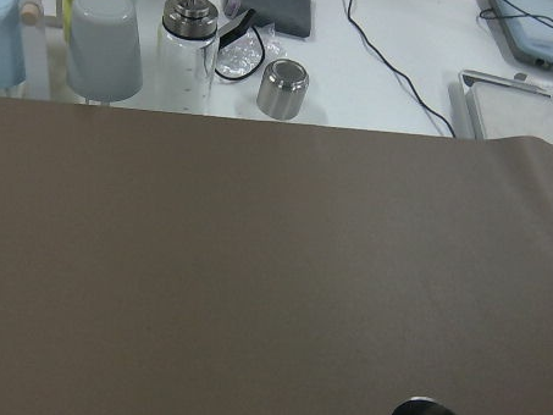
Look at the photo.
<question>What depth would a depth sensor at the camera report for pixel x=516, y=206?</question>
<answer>Roughly 56.1 centimeters from the viewpoint.</answer>
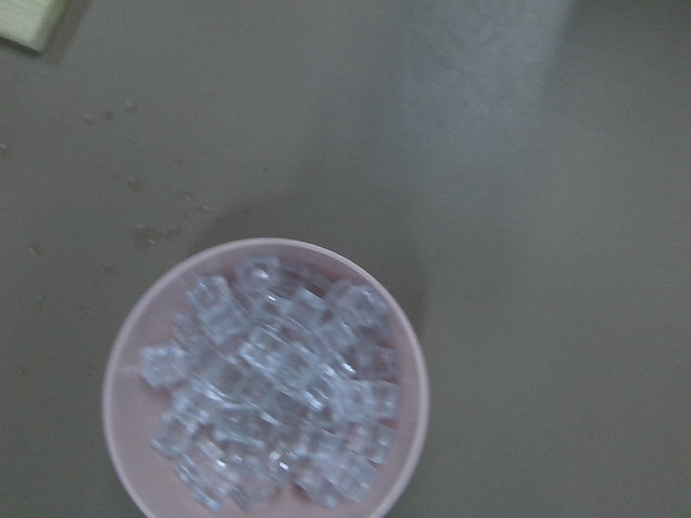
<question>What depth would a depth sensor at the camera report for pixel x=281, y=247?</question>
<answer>Roughly 32.5 centimeters from the viewpoint.</answer>
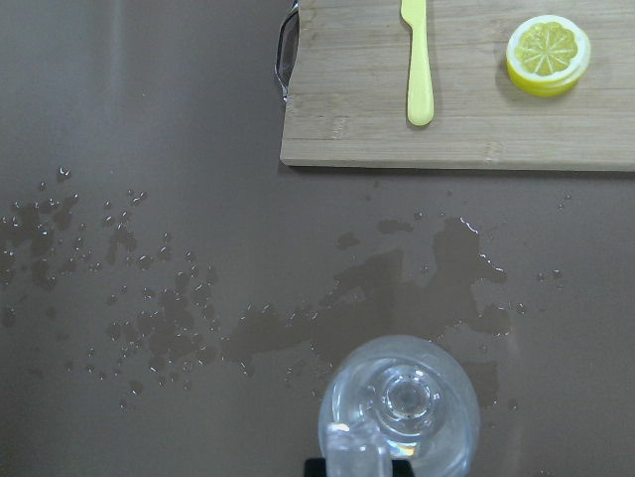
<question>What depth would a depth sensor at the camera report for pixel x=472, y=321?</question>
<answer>Roughly 37.2 centimeters from the viewpoint.</answer>
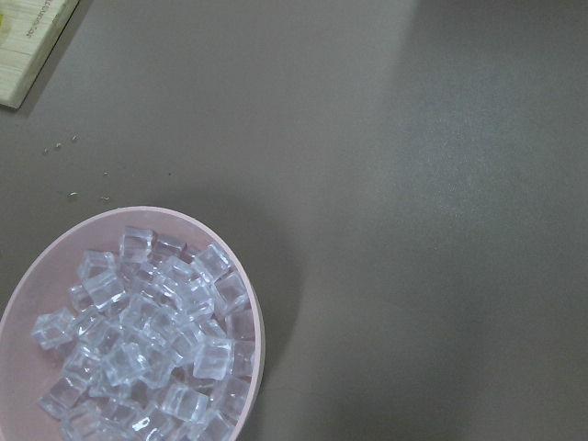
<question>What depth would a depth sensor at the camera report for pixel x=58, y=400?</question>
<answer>Roughly 32.1 centimeters from the viewpoint.</answer>
